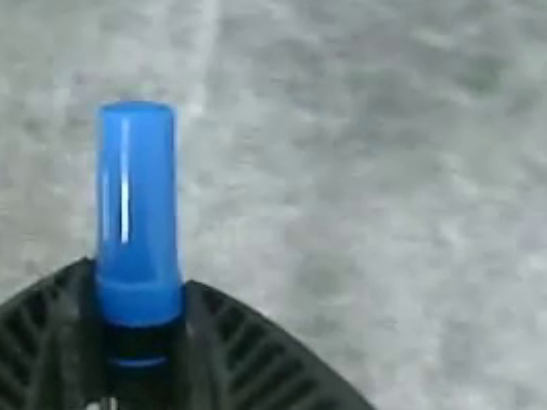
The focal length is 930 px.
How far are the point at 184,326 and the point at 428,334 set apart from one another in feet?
0.22

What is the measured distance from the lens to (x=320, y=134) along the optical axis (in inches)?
6.44

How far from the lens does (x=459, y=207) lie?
167 millimetres

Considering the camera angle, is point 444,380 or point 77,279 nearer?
point 77,279

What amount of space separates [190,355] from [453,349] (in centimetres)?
7.1

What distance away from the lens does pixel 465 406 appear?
178mm

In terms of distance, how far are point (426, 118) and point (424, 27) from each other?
0.052ft

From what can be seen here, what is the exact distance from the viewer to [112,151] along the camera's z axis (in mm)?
120

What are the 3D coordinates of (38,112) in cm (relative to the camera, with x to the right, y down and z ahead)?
(-4.2, -1.6, 16.2)

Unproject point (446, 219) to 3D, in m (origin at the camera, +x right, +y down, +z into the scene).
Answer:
(0.031, 0.002, 0.168)

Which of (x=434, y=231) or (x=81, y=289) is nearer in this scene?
(x=81, y=289)

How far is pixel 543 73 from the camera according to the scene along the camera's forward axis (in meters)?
0.16

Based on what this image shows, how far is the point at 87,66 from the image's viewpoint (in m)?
0.16

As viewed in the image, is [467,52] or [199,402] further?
[467,52]

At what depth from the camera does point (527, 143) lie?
164mm

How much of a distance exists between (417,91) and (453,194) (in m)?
0.02

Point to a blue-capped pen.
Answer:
[135, 192]

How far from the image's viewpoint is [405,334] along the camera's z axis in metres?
0.17
